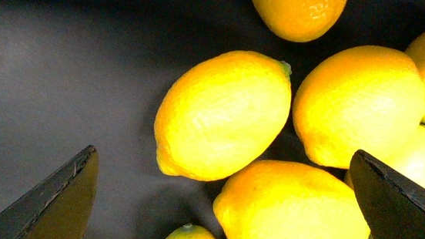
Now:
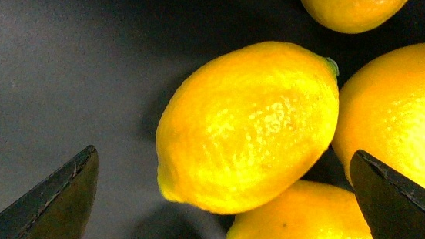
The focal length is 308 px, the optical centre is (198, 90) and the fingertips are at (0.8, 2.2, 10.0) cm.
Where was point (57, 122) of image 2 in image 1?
[77, 123]
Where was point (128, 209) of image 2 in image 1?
[135, 188]
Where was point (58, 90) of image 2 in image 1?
[77, 98]
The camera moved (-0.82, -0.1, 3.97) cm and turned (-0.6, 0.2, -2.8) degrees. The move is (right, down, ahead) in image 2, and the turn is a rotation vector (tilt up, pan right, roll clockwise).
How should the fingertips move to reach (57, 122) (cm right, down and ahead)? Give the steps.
Match in image 1: (77, 123)
Lens distortion: small
Without the rotation = (77, 123) rotated by (0.6, -0.2, 2.8) degrees = (74, 114)
Disparity in x = 74 - 57 = 17 px
Pixels from centre = 74 - 198 = -124 px
Depth = (focal length * move right - pixels from centre * move ahead) / disparity = (308 * (-0.82) - (-124) * 3.97) / 17 = (-252.56 - (-492.28)) / 17 = 239.72 / 17 = 14.1 cm
Right of the camera = (x - centre x) * depth / focal length = (57 - 198) * 14.1 / 308 = -6.5 cm
Down from the camera = (y - centre y) * depth / focal length = (122 - 90) * 14.1 / 308 = 1.5 cm
Offset = (right, down, depth) - fingertips = (-6.5, 1.5, 14.1) - (0.8, 2.2, 10.0) = (-7.3, -0.7, 4.1) cm
Would closing now pinch that exact spot? no
